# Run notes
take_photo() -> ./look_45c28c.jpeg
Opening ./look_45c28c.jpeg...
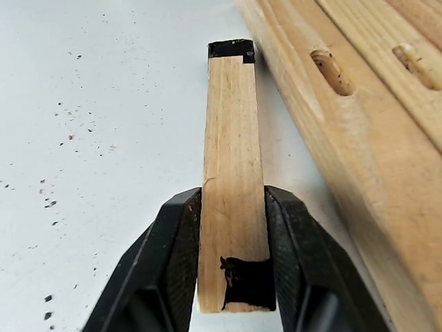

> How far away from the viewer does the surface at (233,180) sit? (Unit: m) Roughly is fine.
0.10 m from the camera.
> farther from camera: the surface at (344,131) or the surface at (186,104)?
The surface at (186,104) lies farther out.
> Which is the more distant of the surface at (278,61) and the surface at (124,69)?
The surface at (124,69), by depth.
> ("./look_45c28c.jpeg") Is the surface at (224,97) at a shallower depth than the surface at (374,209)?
no
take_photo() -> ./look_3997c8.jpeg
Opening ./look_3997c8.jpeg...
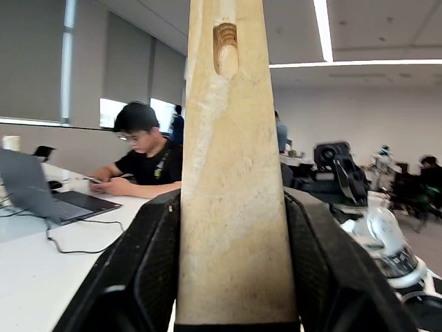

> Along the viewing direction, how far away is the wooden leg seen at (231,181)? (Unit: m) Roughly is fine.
I'd estimate 0.07 m.
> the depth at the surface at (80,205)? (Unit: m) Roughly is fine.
It's roughly 0.83 m from the lens.
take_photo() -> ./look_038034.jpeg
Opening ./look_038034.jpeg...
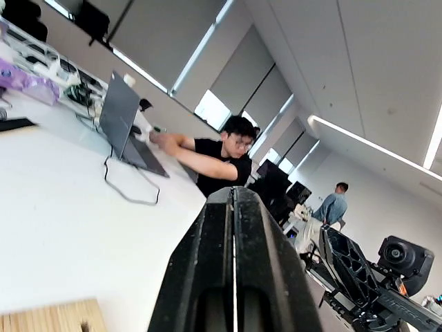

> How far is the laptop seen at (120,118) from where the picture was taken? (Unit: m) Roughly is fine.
Looks like 0.77 m.
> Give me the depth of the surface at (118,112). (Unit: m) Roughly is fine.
0.78 m or so.
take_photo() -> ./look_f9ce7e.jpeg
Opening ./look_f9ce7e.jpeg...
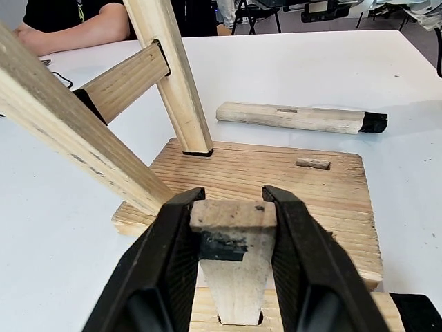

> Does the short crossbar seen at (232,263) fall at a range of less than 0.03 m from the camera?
no
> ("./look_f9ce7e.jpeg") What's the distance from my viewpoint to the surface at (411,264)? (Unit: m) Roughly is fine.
0.17 m from the camera.
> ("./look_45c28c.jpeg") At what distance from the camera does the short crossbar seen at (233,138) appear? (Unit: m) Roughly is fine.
The depth is 0.11 m.
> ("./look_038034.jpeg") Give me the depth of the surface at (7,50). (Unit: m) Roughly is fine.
The camera is 0.58 m from the surface at (7,50).
